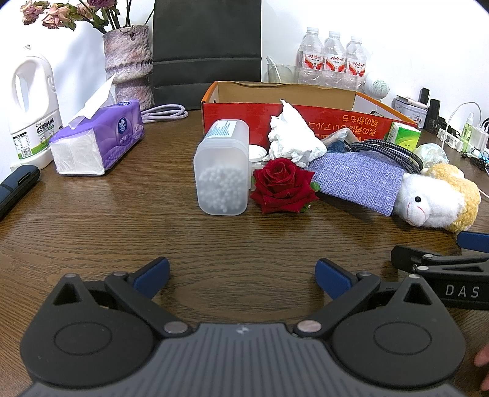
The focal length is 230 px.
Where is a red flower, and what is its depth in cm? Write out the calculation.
Position in the image: (282, 185)
Endpoints: (283, 158), (285, 210)
Size in pixels = sqrt((285 - 283)**2 + (210 - 158)**2) = 52 px
Physical size ~ 4.6 cm
Distance from the camera = focal length * physical size / size in pixels = 230 * 4.6 / 52 = 20.3 cm
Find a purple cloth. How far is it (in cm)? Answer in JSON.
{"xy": [364, 178], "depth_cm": 19.2}
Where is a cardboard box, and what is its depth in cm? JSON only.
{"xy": [328, 109], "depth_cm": 24.9}
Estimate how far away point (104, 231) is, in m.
0.179
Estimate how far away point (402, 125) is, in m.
0.252
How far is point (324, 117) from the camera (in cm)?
25.5
